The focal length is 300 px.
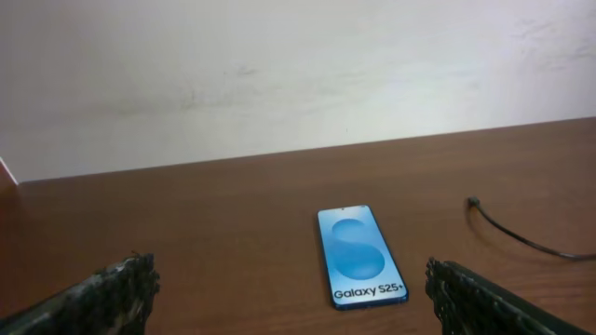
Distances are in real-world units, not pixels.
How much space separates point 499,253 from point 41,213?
694mm

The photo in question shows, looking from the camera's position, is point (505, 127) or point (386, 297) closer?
point (386, 297)

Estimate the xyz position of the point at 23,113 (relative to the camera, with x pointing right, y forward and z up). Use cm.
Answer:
(-53.3, 57.9, 10.5)

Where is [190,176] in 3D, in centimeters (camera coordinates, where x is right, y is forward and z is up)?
(-21.0, 58.6, -1.6)

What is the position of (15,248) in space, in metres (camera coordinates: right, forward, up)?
(-0.412, 0.435, -0.117)

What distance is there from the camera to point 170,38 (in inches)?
21.09

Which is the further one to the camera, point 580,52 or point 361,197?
point 580,52

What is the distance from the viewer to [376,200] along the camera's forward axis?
1.478 ft

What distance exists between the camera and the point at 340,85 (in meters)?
0.59

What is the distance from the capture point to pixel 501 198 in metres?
0.42

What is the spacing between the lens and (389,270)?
318mm

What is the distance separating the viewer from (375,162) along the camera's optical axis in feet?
1.83

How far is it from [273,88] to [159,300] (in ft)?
1.33

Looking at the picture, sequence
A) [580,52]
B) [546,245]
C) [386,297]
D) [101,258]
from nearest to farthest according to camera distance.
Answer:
[386,297] < [546,245] < [101,258] < [580,52]

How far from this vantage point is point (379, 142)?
0.63 m

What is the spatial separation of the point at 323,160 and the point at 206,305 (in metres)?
0.35

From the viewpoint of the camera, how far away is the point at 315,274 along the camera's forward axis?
33.4 cm

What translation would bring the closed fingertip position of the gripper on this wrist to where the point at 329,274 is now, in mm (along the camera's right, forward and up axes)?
(34, 230, -80)

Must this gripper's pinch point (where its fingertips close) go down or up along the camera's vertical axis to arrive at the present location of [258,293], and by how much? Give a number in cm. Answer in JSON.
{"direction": "down", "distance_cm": 9.9}

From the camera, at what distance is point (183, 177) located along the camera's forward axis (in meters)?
0.58

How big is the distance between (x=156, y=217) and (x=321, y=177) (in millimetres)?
275

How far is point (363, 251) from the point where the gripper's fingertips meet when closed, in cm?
27.1

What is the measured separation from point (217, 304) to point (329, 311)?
0.12m

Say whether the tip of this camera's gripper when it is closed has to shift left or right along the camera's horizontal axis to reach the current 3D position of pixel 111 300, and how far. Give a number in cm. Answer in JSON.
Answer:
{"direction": "left", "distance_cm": 4.6}

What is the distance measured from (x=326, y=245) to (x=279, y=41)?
1.235 feet

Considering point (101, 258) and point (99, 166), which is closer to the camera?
point (101, 258)

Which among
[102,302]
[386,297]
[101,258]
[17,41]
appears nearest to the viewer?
[102,302]
